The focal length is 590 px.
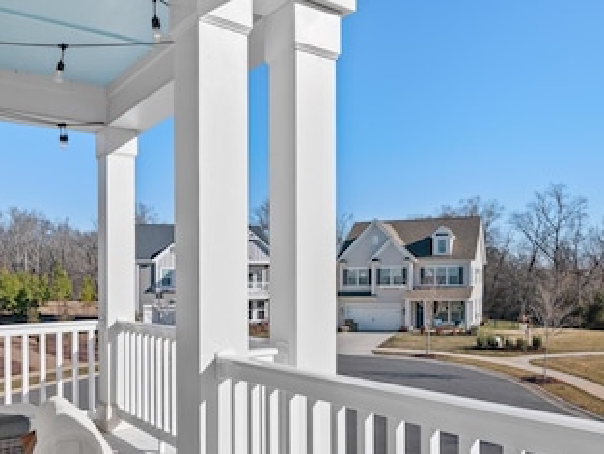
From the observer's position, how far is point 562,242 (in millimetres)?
2810

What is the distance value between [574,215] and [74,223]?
5.29 meters

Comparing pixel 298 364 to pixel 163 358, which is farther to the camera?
pixel 163 358

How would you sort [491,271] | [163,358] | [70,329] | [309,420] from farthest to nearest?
[70,329], [163,358], [491,271], [309,420]

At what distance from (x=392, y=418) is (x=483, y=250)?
144 cm

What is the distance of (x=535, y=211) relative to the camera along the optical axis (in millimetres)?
3079

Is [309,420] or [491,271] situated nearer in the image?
[309,420]

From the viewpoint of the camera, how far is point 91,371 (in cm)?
560

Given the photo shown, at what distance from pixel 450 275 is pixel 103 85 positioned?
3.83 meters

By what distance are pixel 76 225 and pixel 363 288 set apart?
4.15 m

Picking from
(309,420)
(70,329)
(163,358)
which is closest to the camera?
(309,420)

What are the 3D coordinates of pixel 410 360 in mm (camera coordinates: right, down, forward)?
(543, 673, 2927)

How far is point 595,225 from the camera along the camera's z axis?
276cm

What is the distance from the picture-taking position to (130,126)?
5.42 m

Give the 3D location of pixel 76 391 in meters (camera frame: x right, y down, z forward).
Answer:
(-2.22, 1.62, 5.73)

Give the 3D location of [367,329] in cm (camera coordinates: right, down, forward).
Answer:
(38, 60, 338)

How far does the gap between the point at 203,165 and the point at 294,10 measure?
1.01 metres

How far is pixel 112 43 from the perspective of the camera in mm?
4523

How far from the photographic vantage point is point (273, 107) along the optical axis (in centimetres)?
318

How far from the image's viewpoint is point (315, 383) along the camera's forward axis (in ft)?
7.31

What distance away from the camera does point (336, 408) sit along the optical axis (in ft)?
7.01

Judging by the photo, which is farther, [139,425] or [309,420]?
[139,425]

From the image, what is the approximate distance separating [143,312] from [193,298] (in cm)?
307
